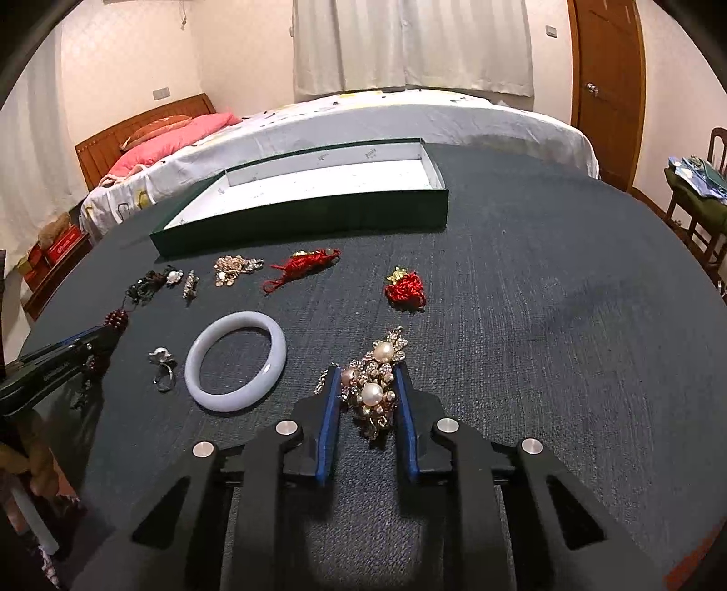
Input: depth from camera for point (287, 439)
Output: 2.8 inches, roughly.
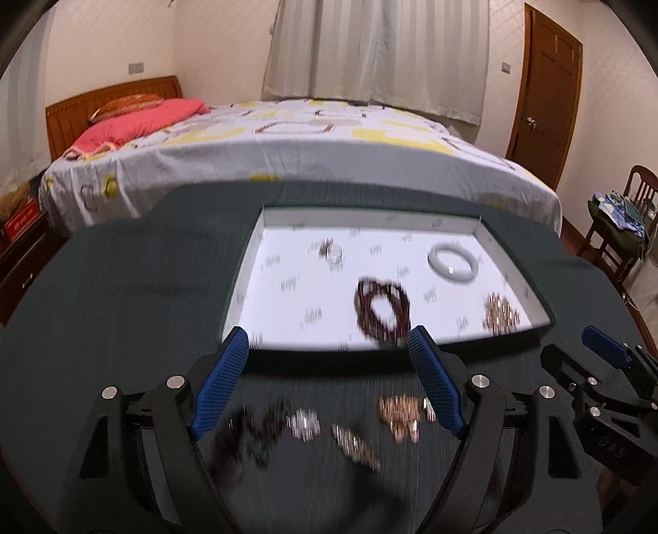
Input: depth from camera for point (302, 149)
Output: 20.3 inches, roughly.
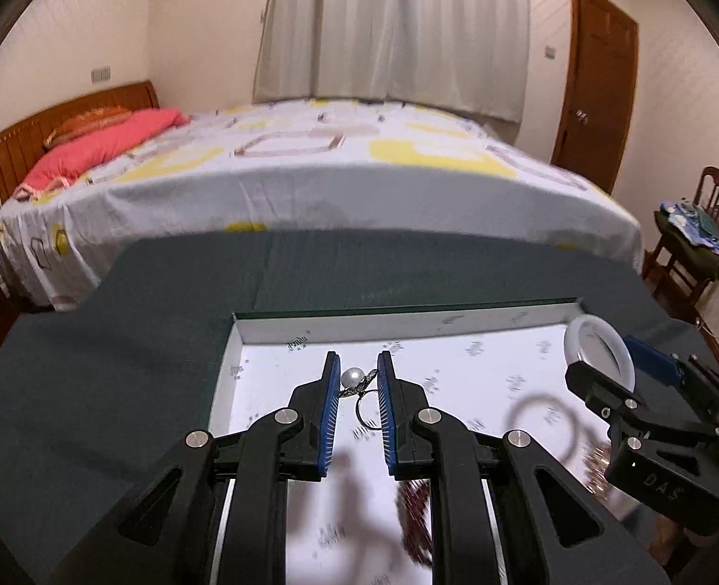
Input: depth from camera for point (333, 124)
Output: 28.7 inches, roughly.
